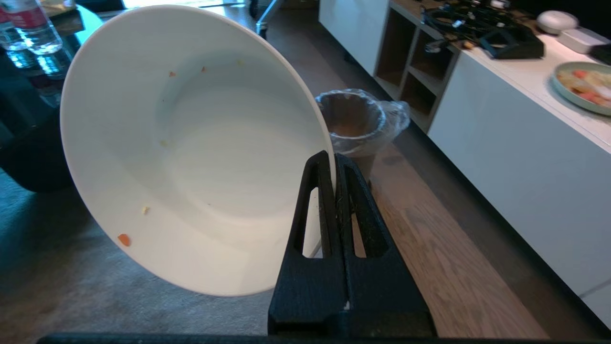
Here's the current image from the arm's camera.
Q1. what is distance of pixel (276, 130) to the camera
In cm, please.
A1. About 16.2 cm from the camera.

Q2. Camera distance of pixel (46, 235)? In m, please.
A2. Roughly 0.874 m from the viewpoint.

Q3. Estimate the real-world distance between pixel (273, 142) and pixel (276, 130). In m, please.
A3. 0.007 m or so.

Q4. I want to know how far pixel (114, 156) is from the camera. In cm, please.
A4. Pixel (114, 156) sits about 15.4 cm away.

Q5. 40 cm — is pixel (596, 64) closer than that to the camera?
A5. nope

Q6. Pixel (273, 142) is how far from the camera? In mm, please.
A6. Looks like 166 mm.

